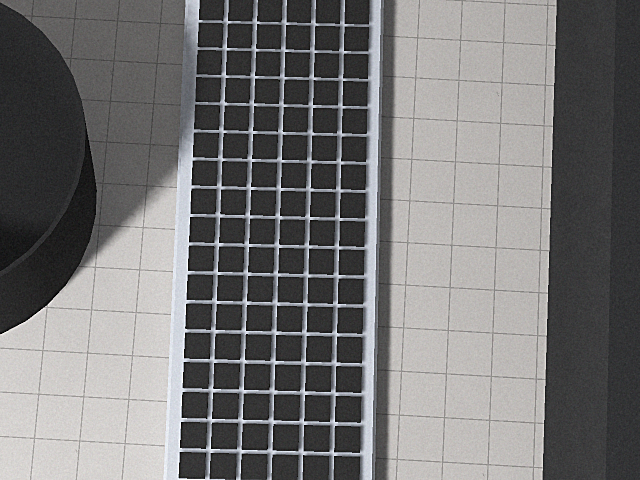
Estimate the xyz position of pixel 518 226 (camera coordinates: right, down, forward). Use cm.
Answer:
(12.7, -0.9, 150.2)

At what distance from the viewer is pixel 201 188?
1.493m

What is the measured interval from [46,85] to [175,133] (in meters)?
0.089

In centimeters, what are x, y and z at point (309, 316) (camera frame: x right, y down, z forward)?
(-0.7, 4.8, 146.6)

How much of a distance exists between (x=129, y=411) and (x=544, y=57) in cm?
35.8

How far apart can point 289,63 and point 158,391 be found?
9.05 inches

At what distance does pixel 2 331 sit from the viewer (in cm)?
147.4

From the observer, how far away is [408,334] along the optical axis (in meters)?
1.480

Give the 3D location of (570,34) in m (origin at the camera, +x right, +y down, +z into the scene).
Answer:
(0.154, -0.126, 1.436)

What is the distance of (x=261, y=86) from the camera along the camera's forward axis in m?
1.511

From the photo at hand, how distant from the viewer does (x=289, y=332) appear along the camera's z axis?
1.466 m

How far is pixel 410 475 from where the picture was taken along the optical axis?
145.3cm

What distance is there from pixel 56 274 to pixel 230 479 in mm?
167

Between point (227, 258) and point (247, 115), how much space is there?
0.097 m

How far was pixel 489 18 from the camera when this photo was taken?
1545mm

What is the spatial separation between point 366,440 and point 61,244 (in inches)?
8.78

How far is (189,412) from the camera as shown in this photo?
1.447 meters

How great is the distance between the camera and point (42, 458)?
4.773ft
